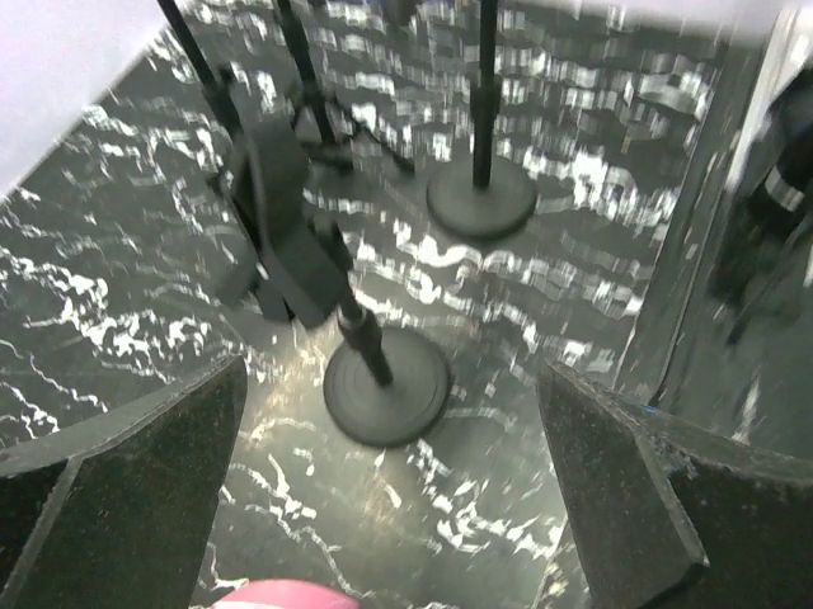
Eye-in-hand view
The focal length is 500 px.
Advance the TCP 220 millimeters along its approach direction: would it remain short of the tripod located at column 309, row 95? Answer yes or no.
yes
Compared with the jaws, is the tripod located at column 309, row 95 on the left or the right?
left
